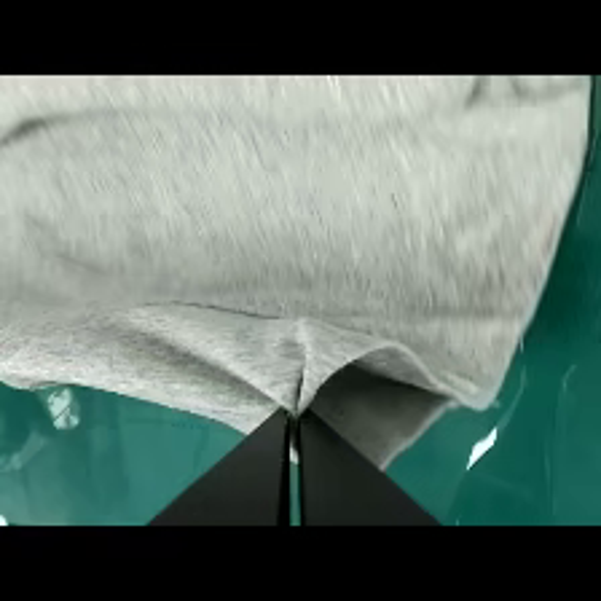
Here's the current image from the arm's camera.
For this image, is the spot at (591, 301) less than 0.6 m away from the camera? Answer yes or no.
Yes.
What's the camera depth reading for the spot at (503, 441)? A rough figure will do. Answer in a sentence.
The estimated depth of the spot at (503, 441) from the camera is 0.30 m.
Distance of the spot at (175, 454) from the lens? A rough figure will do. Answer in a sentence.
The spot at (175, 454) appears at a camera distance of 0.36 m.
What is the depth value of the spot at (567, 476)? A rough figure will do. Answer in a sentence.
From where the picture was taken, the spot at (567, 476) is about 0.29 m away.
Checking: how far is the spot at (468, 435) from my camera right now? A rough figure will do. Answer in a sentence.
The range from the camera to the spot at (468, 435) is 0.30 m.
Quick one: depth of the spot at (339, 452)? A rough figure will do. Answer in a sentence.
From the lens, the spot at (339, 452) is about 0.14 m away.
